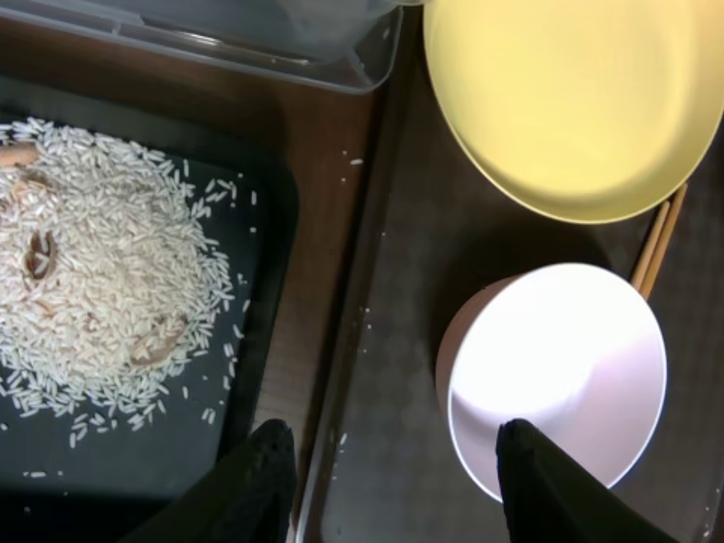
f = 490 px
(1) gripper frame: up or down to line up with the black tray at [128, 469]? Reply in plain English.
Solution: In the gripper's own frame, pointing straight at the black tray at [128, 469] requires the gripper to move down.
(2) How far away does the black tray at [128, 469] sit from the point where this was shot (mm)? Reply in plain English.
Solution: Relative to the camera, the black tray at [128, 469] sits at a depth of 221 millimeters.
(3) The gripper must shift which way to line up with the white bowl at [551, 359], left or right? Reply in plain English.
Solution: To reach the white bowl, the hand has to go right.
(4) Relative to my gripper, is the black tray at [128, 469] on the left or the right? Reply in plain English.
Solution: The side of the gripper that the black tray at [128, 469] is on is the left.
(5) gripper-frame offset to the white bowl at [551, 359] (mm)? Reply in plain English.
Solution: In the gripper frame, the offset from the fingertips to the white bowl at [551, 359] is 90 millimeters to the right, 93 millimeters down and 156 millimeters forward.
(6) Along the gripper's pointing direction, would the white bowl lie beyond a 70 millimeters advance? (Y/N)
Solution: Y
